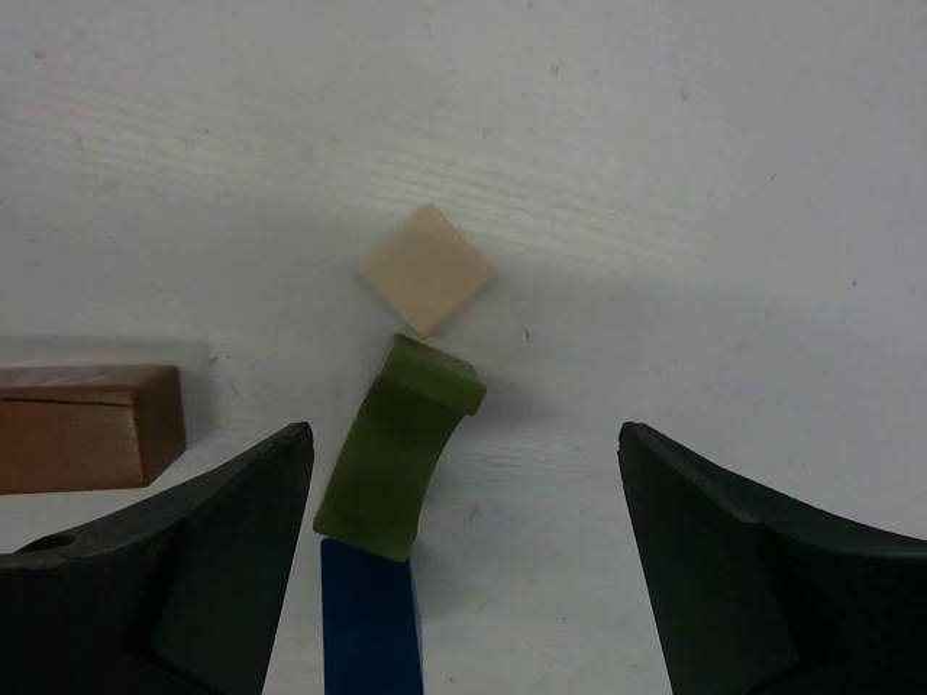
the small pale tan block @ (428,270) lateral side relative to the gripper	left
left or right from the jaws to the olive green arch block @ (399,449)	left
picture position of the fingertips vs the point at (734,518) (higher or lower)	higher
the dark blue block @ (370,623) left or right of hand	left
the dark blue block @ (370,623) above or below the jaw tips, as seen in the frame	below
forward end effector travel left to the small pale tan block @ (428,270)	46mm
